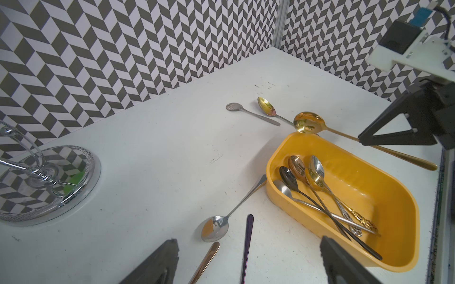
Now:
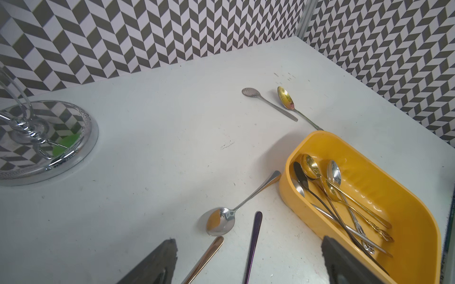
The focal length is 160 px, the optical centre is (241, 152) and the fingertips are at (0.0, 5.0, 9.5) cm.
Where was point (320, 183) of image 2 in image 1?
[305, 178]
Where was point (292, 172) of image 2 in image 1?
[277, 173]
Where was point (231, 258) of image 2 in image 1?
[228, 260]
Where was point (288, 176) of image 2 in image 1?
[270, 179]
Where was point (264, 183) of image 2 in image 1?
[253, 188]
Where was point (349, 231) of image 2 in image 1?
[335, 218]
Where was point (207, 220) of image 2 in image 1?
[202, 229]
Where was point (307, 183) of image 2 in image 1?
[293, 181]
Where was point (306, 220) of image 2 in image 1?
[294, 215]
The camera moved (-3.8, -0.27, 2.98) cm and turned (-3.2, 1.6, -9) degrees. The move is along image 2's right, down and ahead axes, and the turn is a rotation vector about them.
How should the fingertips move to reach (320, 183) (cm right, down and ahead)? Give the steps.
In image 1: (305, 178)
Lens distortion: small
With the camera's turn undone = (305, 178) rotated by (3.2, -1.6, 9) degrees = (295, 178)
Disparity in x = 295 - 320 = -25 px
Pixels from centre = 295 - 241 = 54 px
Depth = (focal length * move right - pixels from centre * move ahead) / disparity = (160 * (-3.8) - 54 * 2.98) / (-25) = (-608 - 160.92) / (-25) = -768.92 / (-25) = 30.8 cm
Right of the camera ~ 15.2 cm
Down from the camera ~ 5.4 cm
Offset = (right, down, depth) - fingertips = (15.2, 5.4, 30.8) - (0.0, 5.0, 9.5) = (15.2, 0.4, 21.3) cm
If I closed now, would that point be between the fingertips? no
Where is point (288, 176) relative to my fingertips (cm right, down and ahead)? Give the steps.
In image 1: (270, 179)
Lens distortion: small
With the camera's turn undone = (270, 179) rotated by (3.2, -1.6, 9) degrees = (261, 174)
Disparity in x = 261 - 288 = -27 px
Pixels from centre = 261 - 241 = 20 px
Depth = (focal length * move right - pixels from centre * move ahead) / disparity = (160 * (-3.8) - 20 * 2.98) / (-27) = (-608 - 59.6) / (-27) = -667.6 / (-27) = 24.7 cm
Right of the camera ~ 7.3 cm
Down from the camera ~ 3.4 cm
Offset = (right, down, depth) - fingertips = (7.3, 3.4, 24.7) - (0.0, 5.0, 9.5) = (7.3, -1.6, 15.2) cm
If I closed now, would that point be between the fingertips? no
